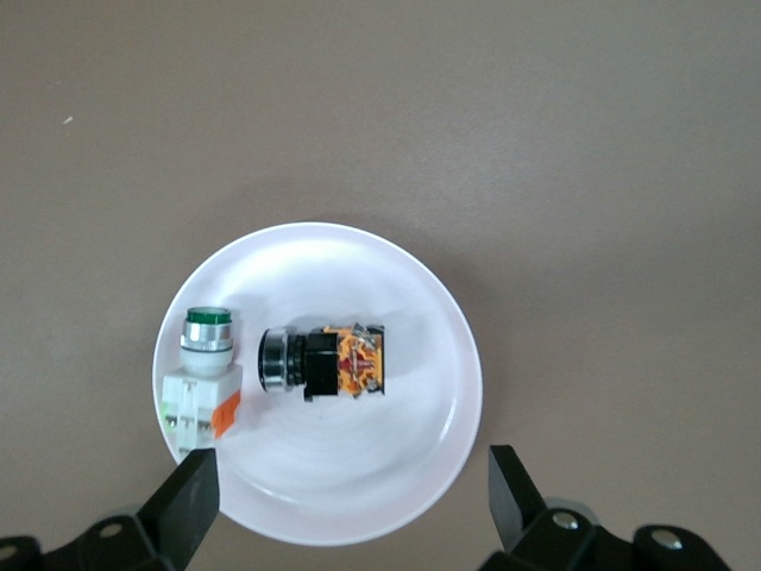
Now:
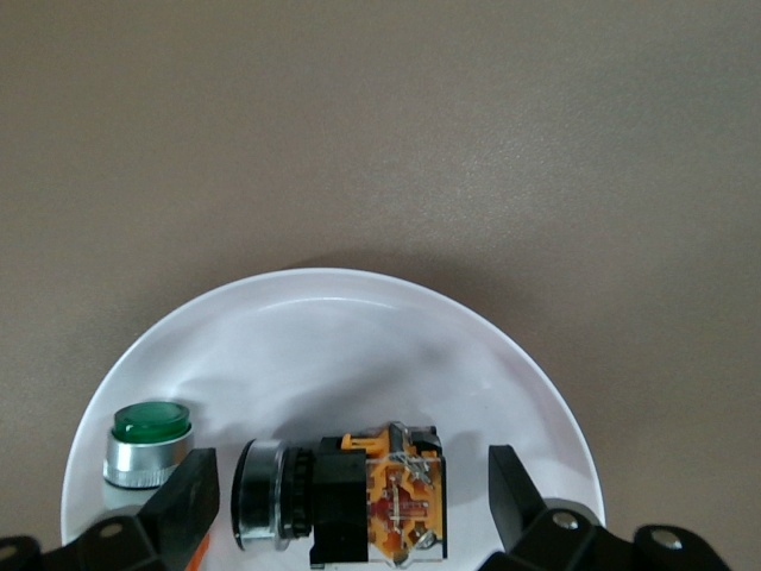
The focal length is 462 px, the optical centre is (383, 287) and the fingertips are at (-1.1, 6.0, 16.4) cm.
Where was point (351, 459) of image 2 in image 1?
[328, 341]
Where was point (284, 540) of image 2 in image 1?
[290, 386]
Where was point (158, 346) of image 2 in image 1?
[212, 271]
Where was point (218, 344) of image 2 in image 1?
[248, 272]
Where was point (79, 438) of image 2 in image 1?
[164, 326]
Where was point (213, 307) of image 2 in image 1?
[245, 247]
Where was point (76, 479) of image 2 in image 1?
[164, 347]
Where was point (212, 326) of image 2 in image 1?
[244, 260]
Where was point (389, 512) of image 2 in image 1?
[351, 367]
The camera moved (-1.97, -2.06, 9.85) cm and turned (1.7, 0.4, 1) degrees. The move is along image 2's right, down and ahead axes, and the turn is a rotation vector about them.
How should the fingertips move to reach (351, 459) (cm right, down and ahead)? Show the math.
In image 1: (328, 341)
Lens distortion: small
Without the rotation = (328, 341) rotated by (-1.7, -0.4, -1) degrees = (326, 356)
Disparity in y = 356 - 459 = -103 px
Pixels from centre = 356 - 287 = 69 px
Depth = (focal length · move down - pixels from centre · move ahead) / disparity = (462 · (-2.06) - 69 · 9.85) / (-103) = (-951.72 - 679.65) / (-103) = -1631.37 / (-103) = 15.8 cm
Right of the camera = (x - centre x) · depth / focal length = (351 - 383) · 15.8 / 462 = -1.1 cm
Down from the camera = (y - centre y) · depth / focal length = (459 - 287) · 15.8 / 462 = 5.9 cm
Offset = (right, down, depth) - fingertips = (-1.1, 5.9, 15.8) - (-1.1, 6.0, 16.4) = (0.0, -0.1, -0.6) cm
Is that point where the fingertips would close? yes
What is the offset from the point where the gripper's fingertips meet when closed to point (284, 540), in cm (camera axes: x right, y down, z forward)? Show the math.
In image 1: (290, 386)
Lens distortion: small
Without the rotation = (290, 386) rotated by (-1.7, -0.4, -1) degrees = (288, 402)
Disparity in y = 402 - 540 = -138 px
Pixels from centre = 402 - 287 = 115 px
Depth = (focal length · move down - pixels from centre · move ahead) / disparity = (462 · (-2.06) - 115 · 9.85) / (-138) = (-951.72 - 1132.75) / (-138) = -2084.47 / (-138) = 15.1 cm
Right of the camera = (x - centre x) · depth / focal length = (284 - 383) · 15.1 / 462 = -3.2 cm
Down from the camera = (y - centre y) · depth / focal length = (540 - 287) · 15.1 / 462 = 8.3 cm
Offset = (right, down, depth) - fingertips = (-3.2, 8.3, 15.1) - (-1.1, 6.0, 16.4) = (-2.1, 2.3, -1.3) cm
Is that point where the fingertips would close? no
